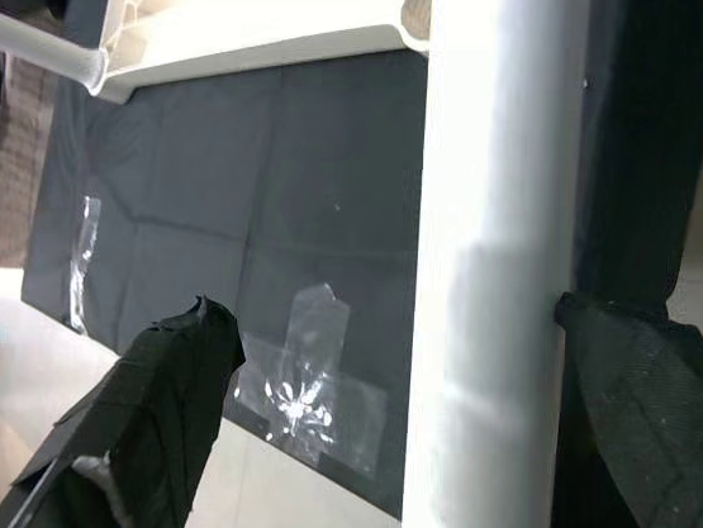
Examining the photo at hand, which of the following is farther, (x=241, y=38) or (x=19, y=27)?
(x=19, y=27)

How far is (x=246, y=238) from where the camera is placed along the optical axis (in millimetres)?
429

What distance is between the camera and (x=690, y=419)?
0.065 m

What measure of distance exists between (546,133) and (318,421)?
28.6cm

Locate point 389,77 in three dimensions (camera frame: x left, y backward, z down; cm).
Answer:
(-2.6, -34.5, -12.3)

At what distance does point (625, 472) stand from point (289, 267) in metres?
0.325

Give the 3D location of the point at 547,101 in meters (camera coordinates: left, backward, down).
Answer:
(-0.039, -0.103, -0.032)

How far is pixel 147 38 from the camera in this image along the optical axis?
0.564 metres

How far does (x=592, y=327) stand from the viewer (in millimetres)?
88

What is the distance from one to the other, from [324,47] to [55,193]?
1.808 feet

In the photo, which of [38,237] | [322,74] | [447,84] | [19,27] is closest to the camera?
[447,84]

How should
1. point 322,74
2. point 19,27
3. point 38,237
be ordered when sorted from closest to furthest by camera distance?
1. point 322,74
2. point 19,27
3. point 38,237

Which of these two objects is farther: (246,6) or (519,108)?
(246,6)

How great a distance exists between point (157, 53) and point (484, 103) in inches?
20.70

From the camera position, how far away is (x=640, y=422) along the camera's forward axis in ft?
0.244

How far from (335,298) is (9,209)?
3.218 ft

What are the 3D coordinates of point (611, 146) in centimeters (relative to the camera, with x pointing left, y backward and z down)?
(-12.7, -24.9, -5.7)

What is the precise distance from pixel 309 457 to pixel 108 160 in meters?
0.466

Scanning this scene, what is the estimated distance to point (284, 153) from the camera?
0.409m

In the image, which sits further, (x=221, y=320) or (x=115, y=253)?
(x=115, y=253)

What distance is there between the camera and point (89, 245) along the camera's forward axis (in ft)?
2.105

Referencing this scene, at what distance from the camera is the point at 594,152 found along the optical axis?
0.815 ft

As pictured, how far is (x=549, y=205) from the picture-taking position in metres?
0.102
